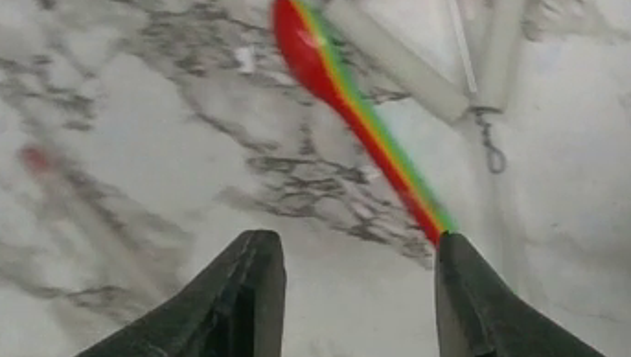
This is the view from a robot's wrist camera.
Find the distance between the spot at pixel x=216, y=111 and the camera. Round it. 27 cm
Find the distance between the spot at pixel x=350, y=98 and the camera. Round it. 26 cm
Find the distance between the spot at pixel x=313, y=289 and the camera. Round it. 27 cm
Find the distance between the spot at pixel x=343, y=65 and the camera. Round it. 26 cm
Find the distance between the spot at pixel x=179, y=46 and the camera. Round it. 26 cm
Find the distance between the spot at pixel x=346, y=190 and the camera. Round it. 26 cm
